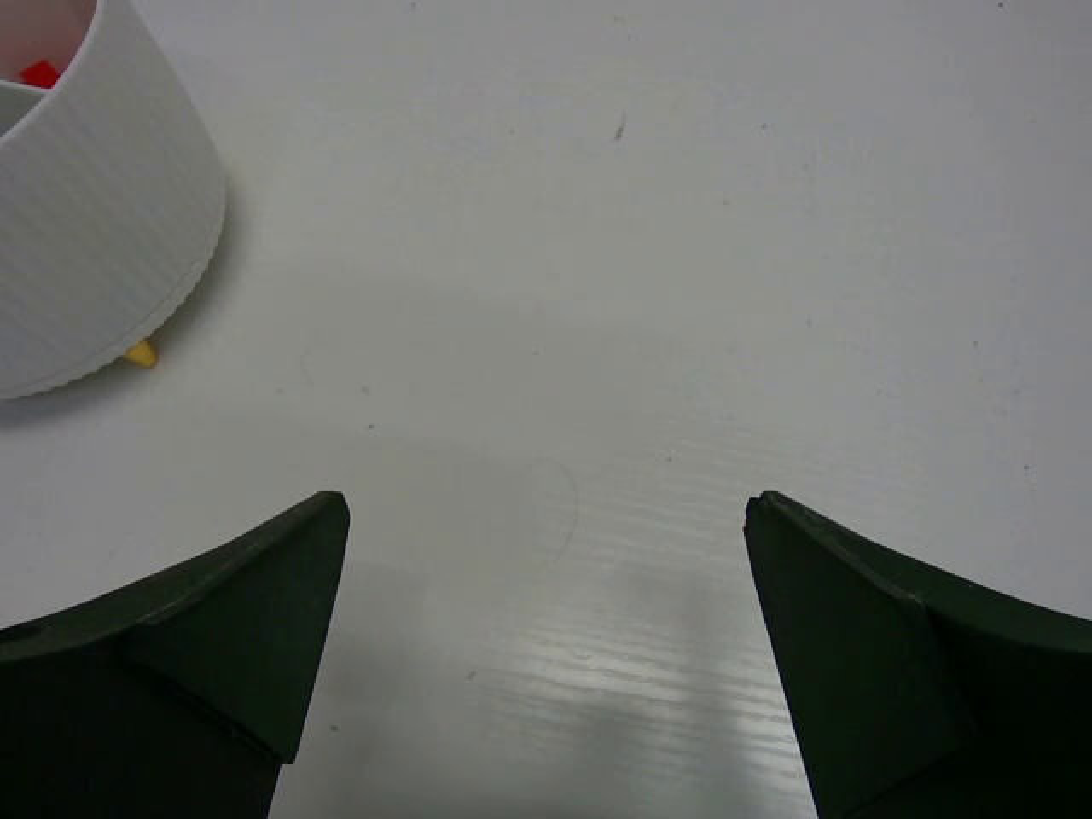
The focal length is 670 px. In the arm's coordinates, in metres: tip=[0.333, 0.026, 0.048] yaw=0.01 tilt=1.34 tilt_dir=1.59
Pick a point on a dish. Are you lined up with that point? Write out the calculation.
Dish: pixel (86, 222)
Spot straight below the gripper: (563, 583)
Gap right in the picture ≈ -0.131 m
Gap up in the picture ≈ 0.089 m
Picture right, in the arm's axes = (cos(yaw), sin(yaw)) = (cos(0.01), sin(0.01)) = (1.000, 0.010)
Picture up, in the arm's axes = (-sin(yaw), cos(yaw)) = (-0.010, 1.000)
Move = gap right × picture right + gap up × picture up = -0.131 × (1.000, 0.010) + 0.089 × (-0.010, 1.000) = (-0.132, 0.088) m
Goal = tip + move = (0.333, 0.026) + (-0.132, 0.088) = (0.201, 0.114) m
Length of the move = √((-0.132)² + 0.088²) = 0.159 m
Lined up (within 0.02 m)? 0.159 ≥ 0.02, so no
